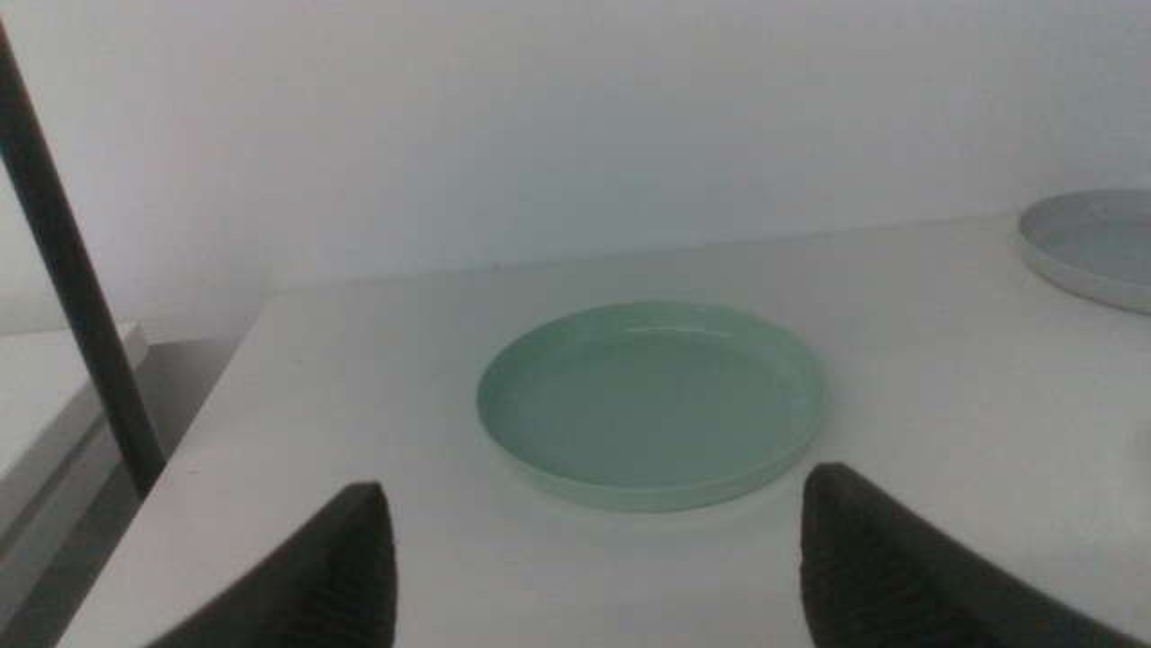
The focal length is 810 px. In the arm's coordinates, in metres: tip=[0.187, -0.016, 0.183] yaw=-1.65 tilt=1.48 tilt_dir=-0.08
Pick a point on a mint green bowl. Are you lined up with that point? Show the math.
Mint green bowl: at (650, 402)
Going straight down, the gripper lands: below the image
Gap right in the image ≈ 0.032 m
Gap up in the image ≈ 0.302 m
Image right, in the arm's axes = (cos(yaw), sin(yaw)) = (cos(-1.65), sin(-1.65)) = (-0.079, -0.997)
Image up, in the arm's axes = (-sin(yaw), cos(yaw)) = (0.997, -0.079)
Move = gap right × image right + gap up × image up = 0.032 × (-0.079, -0.997) + 0.302 × (0.997, -0.079) = (0.299, -0.056) m
Target = tip + move = (0.187, -0.016) + (0.299, -0.056) = (0.486, -0.072) m
Length of the move = √(0.299² + (-0.056)²) = 0.304 m
Lined up (within 0.02 m)? 0.304 ≥ 0.02, so no
